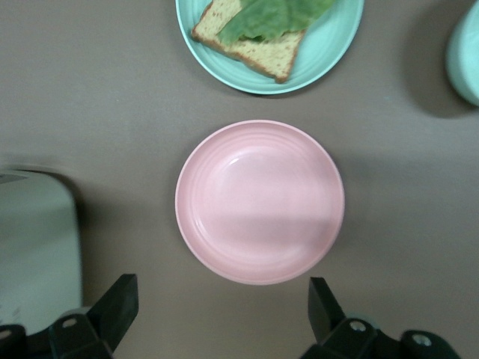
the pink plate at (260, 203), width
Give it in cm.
about 19.9 centimetres
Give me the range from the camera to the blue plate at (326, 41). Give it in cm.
about 32.5 centimetres
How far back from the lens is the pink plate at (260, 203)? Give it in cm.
about 36.5 centimetres
